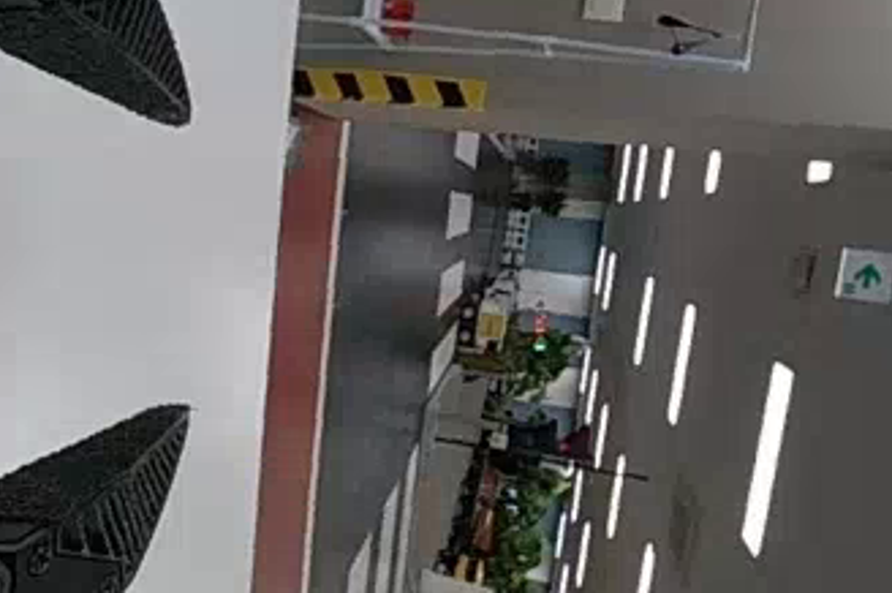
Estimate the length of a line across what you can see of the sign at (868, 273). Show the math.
Real size ≈ 22.2 cm
Endpoints: (864, 299), (872, 251)
Size in pixels = sqrt((872 - 864)^2 + (299 - 251)^2) = 49 px
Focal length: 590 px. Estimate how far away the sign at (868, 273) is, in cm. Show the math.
Depth = focal length * real size / size in pixels = 590 * 22.2 / 49 = 267.3 cm
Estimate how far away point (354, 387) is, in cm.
395.0
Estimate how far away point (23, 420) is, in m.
0.32
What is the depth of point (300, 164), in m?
2.65
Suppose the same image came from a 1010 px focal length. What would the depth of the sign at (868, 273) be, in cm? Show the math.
Depth = focal length * real size / size in pixels = 1010 * 22.2 / 49 = 457.6 cm
